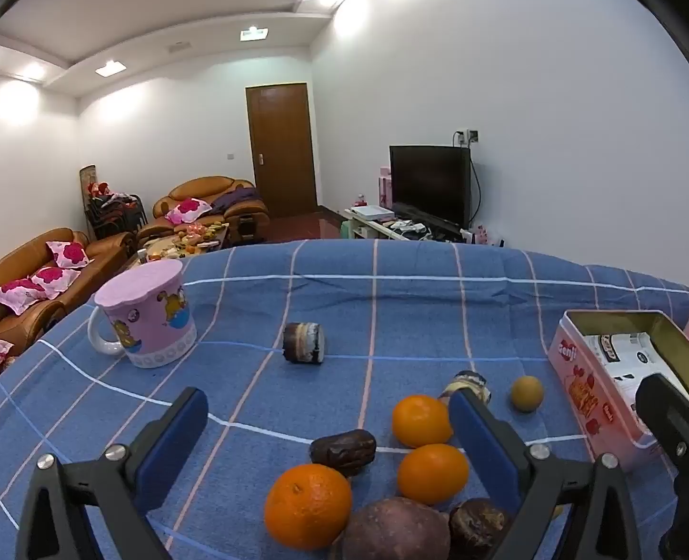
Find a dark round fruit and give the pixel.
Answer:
[477, 530]

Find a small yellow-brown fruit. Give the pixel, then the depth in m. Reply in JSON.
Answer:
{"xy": [526, 394], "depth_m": 0.171}

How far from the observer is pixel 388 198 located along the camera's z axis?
2221 mm

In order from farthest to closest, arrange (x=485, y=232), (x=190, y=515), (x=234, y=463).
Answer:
(x=485, y=232), (x=234, y=463), (x=190, y=515)

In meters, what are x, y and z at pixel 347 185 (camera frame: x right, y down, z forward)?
(0.042, -1.123, 3.324)

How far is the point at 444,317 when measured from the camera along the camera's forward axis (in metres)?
0.273

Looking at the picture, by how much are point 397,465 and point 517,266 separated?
24.4 cm

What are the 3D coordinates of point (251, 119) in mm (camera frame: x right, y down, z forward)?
(-1271, -2326, 3564)

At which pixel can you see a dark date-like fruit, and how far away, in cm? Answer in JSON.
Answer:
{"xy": [344, 450], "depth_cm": 13.9}

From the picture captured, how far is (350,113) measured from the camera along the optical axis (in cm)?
280.5

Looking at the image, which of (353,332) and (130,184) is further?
(130,184)

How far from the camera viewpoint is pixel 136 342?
220mm

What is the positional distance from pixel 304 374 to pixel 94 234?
4.192 meters

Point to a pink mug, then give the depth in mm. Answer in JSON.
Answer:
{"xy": [149, 310], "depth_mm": 218}

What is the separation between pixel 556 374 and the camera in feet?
0.672

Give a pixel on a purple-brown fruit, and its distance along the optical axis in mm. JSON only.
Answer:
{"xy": [395, 542], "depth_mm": 76}

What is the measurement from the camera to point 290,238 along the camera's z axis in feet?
10.932

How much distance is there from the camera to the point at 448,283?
285 millimetres

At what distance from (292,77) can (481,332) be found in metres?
4.564

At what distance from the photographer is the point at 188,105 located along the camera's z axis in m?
3.126

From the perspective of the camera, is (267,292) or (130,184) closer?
(267,292)

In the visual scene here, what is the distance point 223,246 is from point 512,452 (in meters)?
2.007
